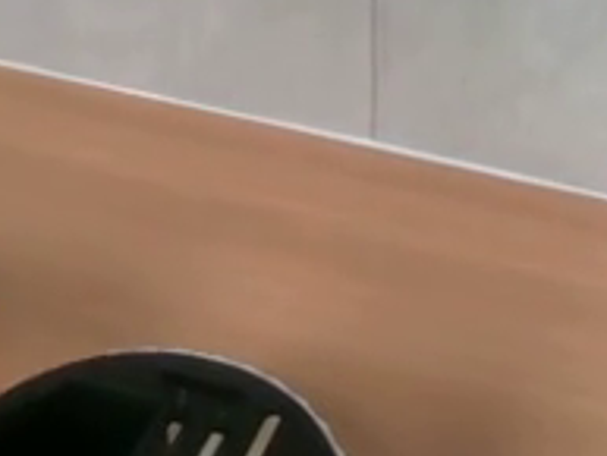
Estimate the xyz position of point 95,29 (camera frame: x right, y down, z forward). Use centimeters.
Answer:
(-16.2, -15.1, 80.9)

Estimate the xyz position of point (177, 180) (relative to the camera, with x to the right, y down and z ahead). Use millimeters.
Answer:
(-97, -34, 782)

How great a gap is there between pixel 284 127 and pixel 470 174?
149mm

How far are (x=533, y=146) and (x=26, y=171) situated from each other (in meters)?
0.39

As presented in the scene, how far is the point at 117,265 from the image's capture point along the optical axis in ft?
2.34

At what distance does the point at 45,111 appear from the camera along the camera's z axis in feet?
2.80

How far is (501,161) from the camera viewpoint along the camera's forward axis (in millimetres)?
719

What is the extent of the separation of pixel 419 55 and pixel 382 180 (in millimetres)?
99

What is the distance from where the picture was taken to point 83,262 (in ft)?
2.36

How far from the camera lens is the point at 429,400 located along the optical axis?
59.5cm

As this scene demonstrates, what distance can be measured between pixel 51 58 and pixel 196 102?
13.2 cm

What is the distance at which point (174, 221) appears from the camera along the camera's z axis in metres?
0.75

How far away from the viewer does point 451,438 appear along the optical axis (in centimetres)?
57.0

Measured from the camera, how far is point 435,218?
28.41 inches

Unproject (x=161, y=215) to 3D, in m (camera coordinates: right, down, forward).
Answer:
(-0.105, -0.008, 0.753)

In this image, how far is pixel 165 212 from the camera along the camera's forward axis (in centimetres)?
75.6
